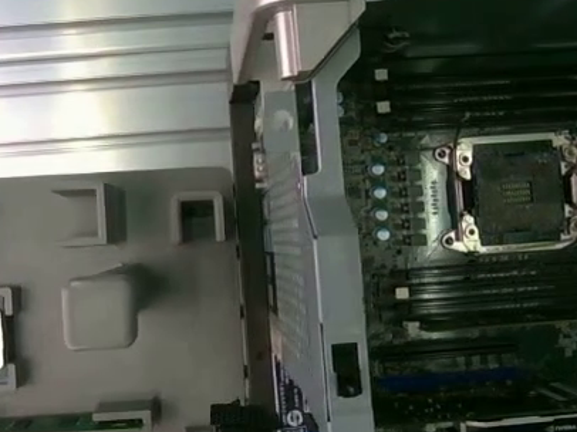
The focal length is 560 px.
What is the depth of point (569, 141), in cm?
36.1
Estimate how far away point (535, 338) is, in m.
0.359
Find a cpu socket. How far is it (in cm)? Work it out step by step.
Location: (520, 192)
Edges: (515, 135), (524, 250)
Span in the image = √((524 - 515)² + (250 - 135)²) = 115 px
Physical span ≈ 7.4 cm
Distance from the camera = focal length × physical span / span in the image = 560 × 7.4 / 115 = 36.0 cm
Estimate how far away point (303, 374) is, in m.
0.252
